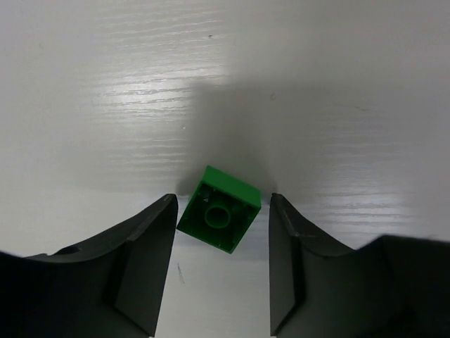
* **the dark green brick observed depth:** 13.4 cm
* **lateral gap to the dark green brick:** Right by 0.6 cm
